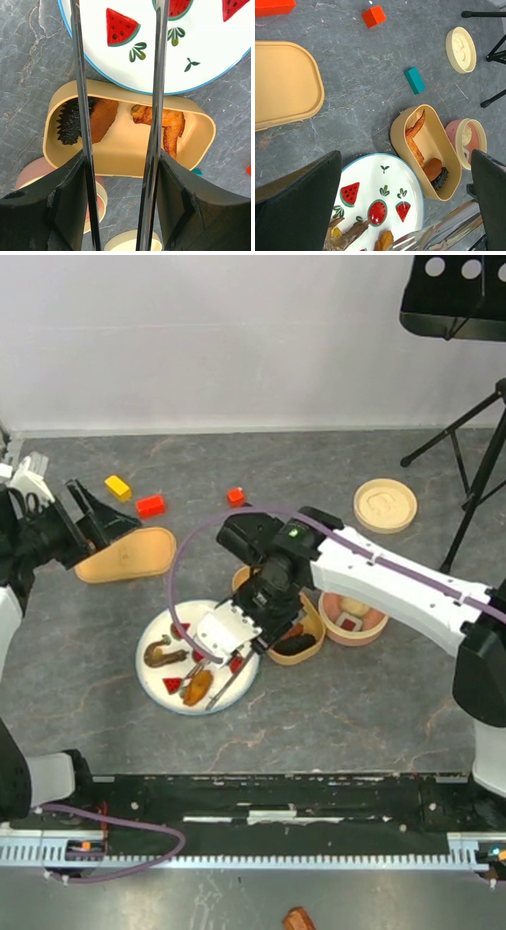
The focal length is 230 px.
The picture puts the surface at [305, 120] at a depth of 31.6 centimeters.
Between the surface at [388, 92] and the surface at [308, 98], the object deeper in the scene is the surface at [388, 92].
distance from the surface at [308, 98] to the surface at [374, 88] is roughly 12.1 centimeters
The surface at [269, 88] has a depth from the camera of 28.5 centimeters.
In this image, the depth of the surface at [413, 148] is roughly 40.5 centimeters.
